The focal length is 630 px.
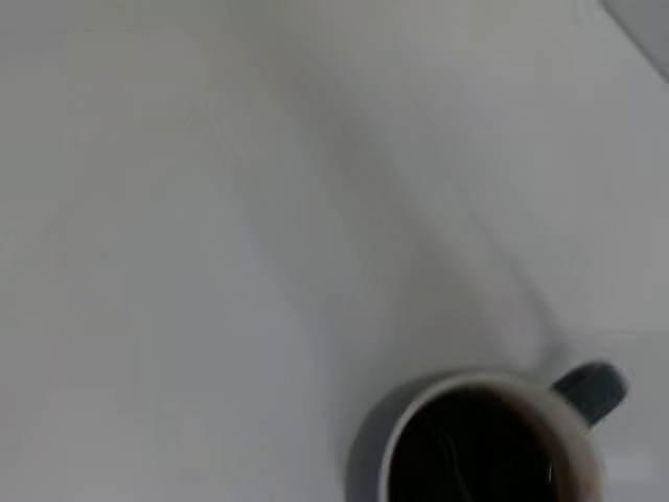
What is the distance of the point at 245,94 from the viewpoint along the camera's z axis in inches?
13.60

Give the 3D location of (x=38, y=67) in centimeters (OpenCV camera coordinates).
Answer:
(-16.3, -9.9, 34.3)

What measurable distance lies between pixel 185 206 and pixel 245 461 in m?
0.129

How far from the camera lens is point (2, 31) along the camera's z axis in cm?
34.8

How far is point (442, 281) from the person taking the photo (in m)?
0.320

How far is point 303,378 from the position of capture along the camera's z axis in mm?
302

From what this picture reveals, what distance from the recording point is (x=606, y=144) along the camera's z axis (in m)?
0.349

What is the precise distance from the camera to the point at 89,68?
344 millimetres

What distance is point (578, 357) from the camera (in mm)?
313

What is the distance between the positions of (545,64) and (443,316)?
160 mm

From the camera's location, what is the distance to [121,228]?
1.044ft

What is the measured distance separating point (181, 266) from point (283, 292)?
0.052 m

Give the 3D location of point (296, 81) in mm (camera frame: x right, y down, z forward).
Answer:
(-25, -95, 350)

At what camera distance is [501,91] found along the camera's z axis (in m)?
0.355

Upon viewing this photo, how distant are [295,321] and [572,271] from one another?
144 mm

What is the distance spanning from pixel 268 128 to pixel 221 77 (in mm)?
40

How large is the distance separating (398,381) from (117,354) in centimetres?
13.4

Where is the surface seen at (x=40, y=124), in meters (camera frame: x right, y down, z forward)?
(-0.157, -0.066, 0.333)
